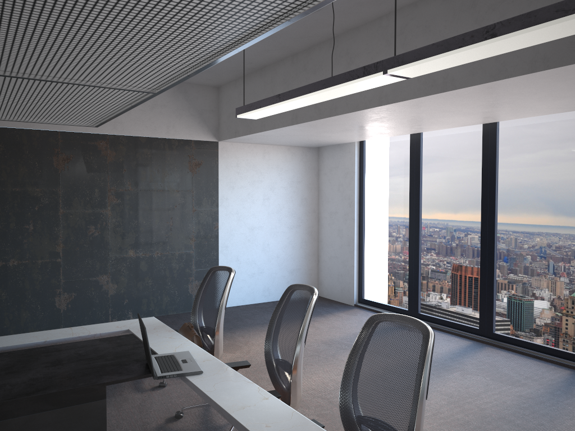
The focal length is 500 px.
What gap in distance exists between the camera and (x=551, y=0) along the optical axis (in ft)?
10.5

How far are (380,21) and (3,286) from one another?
5.28 meters

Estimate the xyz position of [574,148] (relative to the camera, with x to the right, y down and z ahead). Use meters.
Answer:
(2.88, -0.68, 5.01)

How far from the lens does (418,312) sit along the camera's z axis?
22.3 ft

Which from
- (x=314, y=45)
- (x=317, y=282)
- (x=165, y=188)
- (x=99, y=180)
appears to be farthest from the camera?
(x=317, y=282)

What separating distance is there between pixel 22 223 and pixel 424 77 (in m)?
5.01

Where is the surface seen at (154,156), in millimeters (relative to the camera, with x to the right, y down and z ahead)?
(-1875, -833, 7003)

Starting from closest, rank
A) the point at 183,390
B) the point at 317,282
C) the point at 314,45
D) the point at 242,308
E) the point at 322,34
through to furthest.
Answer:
the point at 183,390 → the point at 322,34 → the point at 314,45 → the point at 242,308 → the point at 317,282

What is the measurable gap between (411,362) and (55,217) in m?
5.53

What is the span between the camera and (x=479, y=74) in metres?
3.67

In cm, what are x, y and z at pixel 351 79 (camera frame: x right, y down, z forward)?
(42, -89, 326)

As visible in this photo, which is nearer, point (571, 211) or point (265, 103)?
point (265, 103)

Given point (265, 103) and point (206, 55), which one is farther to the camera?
point (265, 103)

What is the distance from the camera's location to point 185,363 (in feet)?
9.19

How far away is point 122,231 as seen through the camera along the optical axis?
22.3ft

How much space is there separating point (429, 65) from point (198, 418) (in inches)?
86.0

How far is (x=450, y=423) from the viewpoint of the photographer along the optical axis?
3759 millimetres

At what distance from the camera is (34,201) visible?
621 cm

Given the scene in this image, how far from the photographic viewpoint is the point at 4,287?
6.07 m

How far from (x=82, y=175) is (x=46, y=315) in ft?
6.02

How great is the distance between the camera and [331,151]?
27.0 ft

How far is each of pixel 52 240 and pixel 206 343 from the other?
3.54 m

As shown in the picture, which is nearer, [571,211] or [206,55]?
[206,55]
